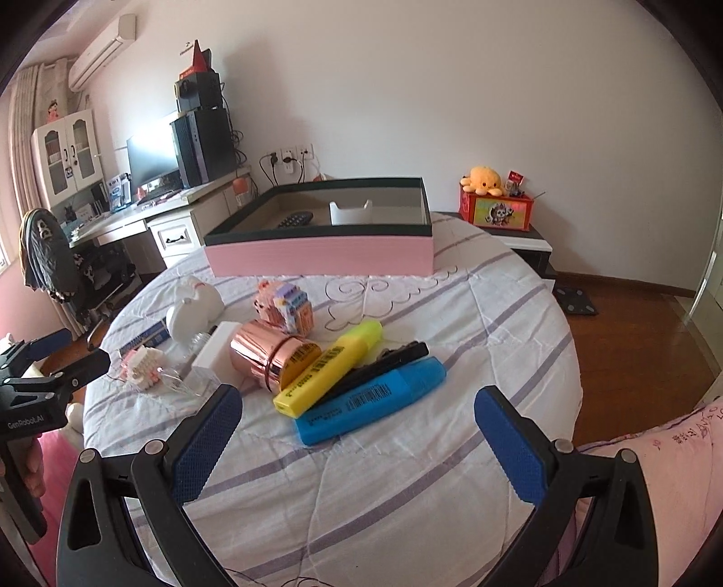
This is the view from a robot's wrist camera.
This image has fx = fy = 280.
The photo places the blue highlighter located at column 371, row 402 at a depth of 16.3 cm.
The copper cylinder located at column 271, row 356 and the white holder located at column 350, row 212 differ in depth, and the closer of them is the copper cylinder.
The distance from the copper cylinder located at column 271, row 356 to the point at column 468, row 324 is 15.9 cm.
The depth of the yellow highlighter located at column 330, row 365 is 17.8 cm.
